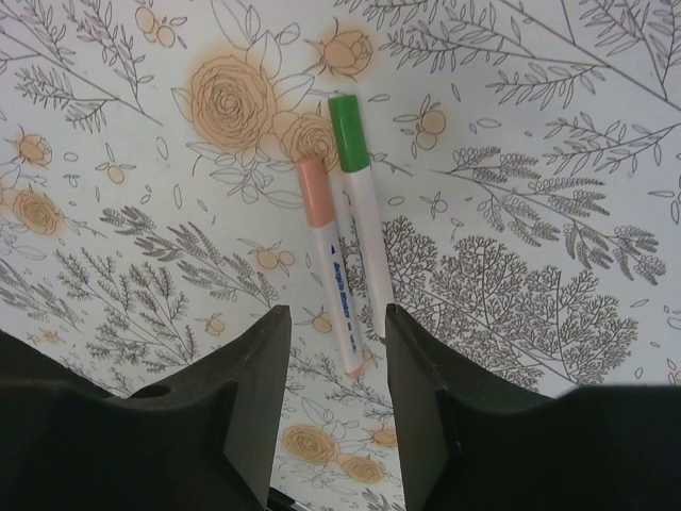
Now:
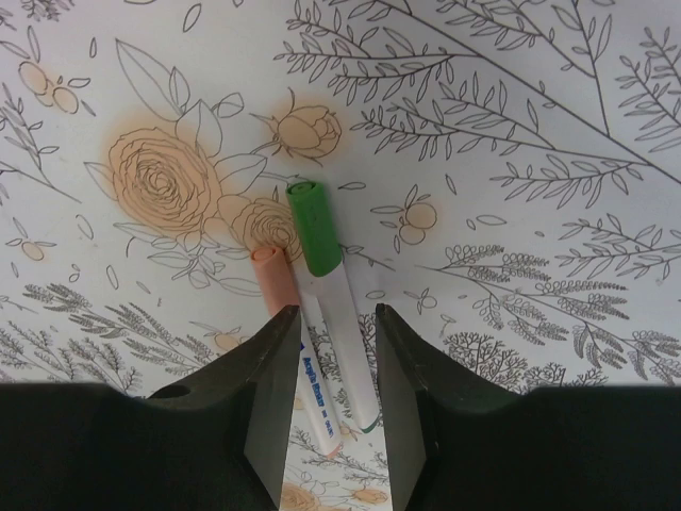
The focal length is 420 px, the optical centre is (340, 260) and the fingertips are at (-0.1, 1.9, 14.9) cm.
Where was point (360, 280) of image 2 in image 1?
[384, 187]
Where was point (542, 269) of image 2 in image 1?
[532, 168]
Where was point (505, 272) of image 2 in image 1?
[503, 172]
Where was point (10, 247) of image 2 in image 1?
[98, 171]
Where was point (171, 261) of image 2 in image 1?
[229, 177]
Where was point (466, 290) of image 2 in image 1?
[471, 192]
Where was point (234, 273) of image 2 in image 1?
[280, 185]
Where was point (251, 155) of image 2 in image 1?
[302, 75]
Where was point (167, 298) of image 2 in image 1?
[221, 215]
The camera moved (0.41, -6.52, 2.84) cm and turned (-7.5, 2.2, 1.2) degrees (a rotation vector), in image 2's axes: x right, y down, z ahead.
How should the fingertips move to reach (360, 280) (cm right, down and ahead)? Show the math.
In image 1: (384, 187)
Lens distortion: small
Without the rotation = (384, 187) rotated by (7.5, -2.2, -1.2) degrees = (367, 128)
Parallax in y = 128 − 280 = -152 px
Pixels from centre = 128 − 260 = -132 px
Depth = (focal length × move down − pixels from centre × move ahead) ÷ parallax = (420 × (-6.52) − (-132) × 2.84) ÷ (-152) = (-2738.4 − (-374.88)) ÷ (-152) = -2363.52 ÷ (-152) = 15.5 cm
Right of the camera = (x − centre x) × depth ÷ focal length = (360 − 340) × 15.5 ÷ 420 = 0.7 cm
Down from the camera = (y − centre y) × depth ÷ focal length = (280 − 260) × 15.5 ÷ 420 = 0.7 cm
From the fingertips = (right, down, depth) − fingertips = (0.7, 0.7, 15.5) − (-0.1, 1.9, 14.9) = (0.8, -1.2, 0.6) cm
Is that point where the fingertips would close? maybe
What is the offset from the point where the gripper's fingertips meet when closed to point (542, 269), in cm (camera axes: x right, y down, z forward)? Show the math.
In image 1: (532, 168)
Lens distortion: small
Without the rotation = (532, 168) rotated by (7.5, -2.2, -1.2) degrees = (517, 106)
Parallax in y = 106 − 269 = -163 px
Pixels from centre = 106 − 260 = -154 px
Depth = (focal length × move down − pixels from centre × move ahead) ÷ parallax = (420 × (-6.52) − (-154) × 2.84) ÷ (-163) = (-2738.4 − (-437.36)) ÷ (-163) = -2301.04 ÷ (-163) = 14.1 cm
Right of the camera = (x − centre x) × depth ÷ focal length = (542 − 340) × 14.1 ÷ 420 = 6.8 cm
Down from the camera = (y − centre y) × depth ÷ focal length = (269 − 260) × 14.1 ÷ 420 = 0.3 cm
From the fingertips = (right, down, depth) − fingertips = (6.8, 0.3, 14.1) − (-0.1, 1.9, 14.9) = (6.9, -1.6, -0.8) cm
Is that point where the fingertips would close? no
